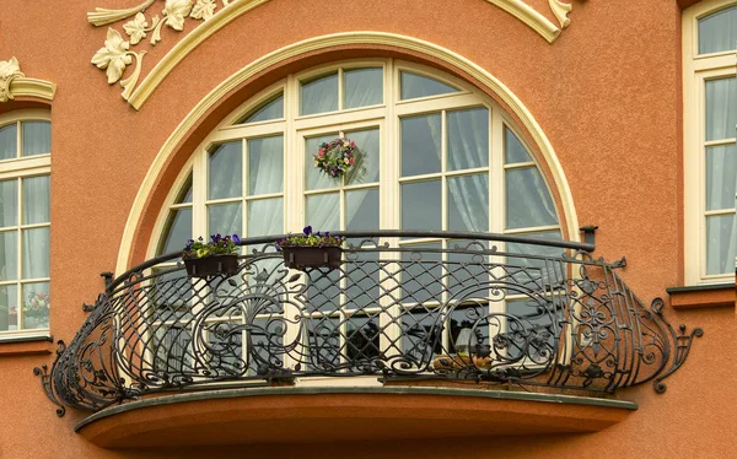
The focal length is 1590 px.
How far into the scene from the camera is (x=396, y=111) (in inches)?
492

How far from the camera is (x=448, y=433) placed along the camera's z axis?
37.6 ft

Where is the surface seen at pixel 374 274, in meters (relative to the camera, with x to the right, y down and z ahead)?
(0.04, 0.34, 12.15)

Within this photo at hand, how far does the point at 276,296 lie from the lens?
1140 centimetres

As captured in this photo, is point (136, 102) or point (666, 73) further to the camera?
point (136, 102)

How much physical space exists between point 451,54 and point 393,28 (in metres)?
0.59

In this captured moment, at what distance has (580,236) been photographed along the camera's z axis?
445 inches

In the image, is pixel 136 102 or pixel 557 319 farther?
pixel 136 102

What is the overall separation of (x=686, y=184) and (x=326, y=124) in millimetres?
3005

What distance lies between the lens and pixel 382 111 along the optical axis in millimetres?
12516

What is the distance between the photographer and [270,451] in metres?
12.4

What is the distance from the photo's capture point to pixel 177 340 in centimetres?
1263

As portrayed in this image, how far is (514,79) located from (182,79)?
296 cm

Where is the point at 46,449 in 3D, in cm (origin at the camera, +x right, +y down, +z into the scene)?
(-266, 182, 1310)

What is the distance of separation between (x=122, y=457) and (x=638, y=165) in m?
4.79

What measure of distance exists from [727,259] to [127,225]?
4.92 meters

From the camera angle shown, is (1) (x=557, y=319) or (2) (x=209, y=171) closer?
(1) (x=557, y=319)

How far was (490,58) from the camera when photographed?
39.2 feet

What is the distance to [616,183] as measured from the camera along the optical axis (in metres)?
11.3

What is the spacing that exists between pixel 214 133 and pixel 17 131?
6.92ft

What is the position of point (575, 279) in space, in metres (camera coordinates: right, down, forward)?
(1.44, 0.35, 11.06)
